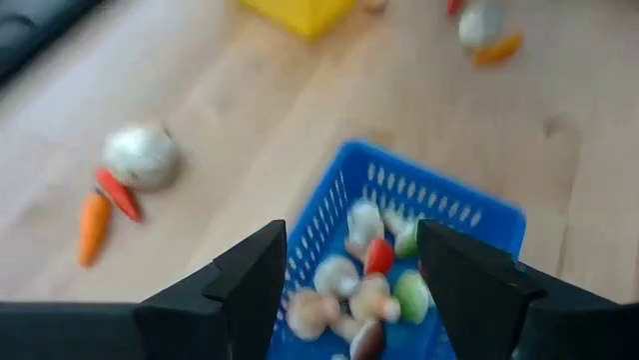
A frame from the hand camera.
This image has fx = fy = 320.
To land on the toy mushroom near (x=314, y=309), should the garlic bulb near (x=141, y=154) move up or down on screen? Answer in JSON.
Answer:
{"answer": "down"}
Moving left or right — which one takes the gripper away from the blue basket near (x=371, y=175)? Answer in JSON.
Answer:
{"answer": "left"}
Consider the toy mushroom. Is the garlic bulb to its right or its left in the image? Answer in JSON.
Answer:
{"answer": "left"}
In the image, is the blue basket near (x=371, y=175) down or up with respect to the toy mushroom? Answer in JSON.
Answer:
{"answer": "up"}
